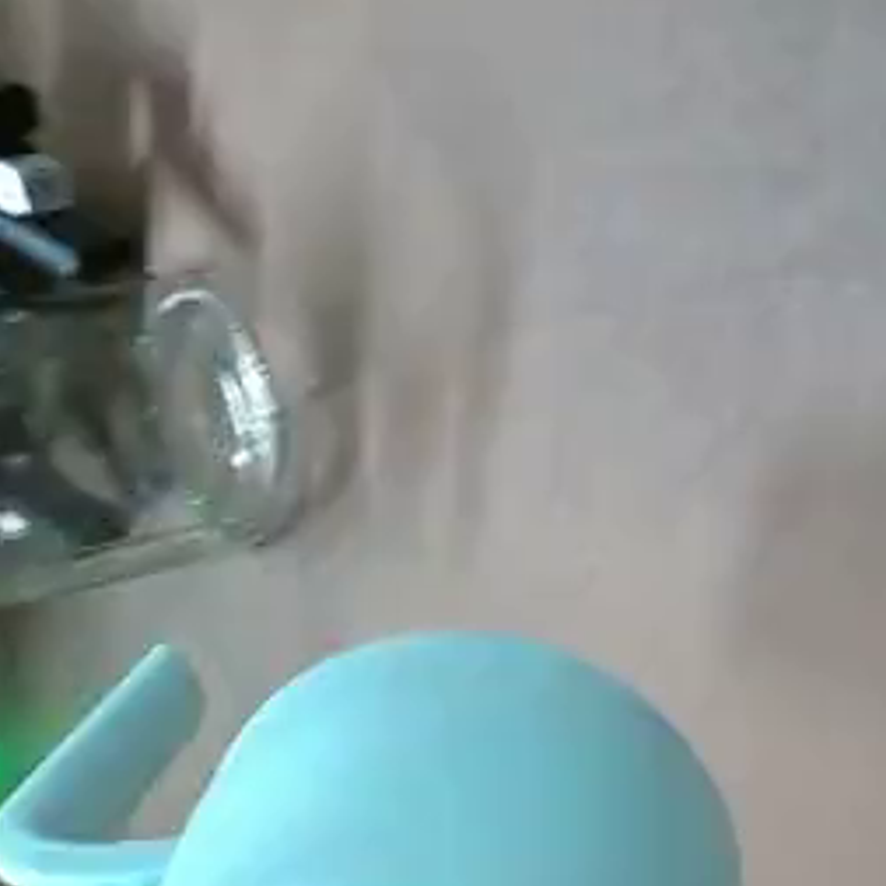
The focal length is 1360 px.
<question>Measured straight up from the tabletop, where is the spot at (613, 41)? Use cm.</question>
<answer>~0.0 cm</answer>
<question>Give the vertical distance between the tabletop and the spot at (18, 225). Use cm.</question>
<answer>~5.9 cm</answer>
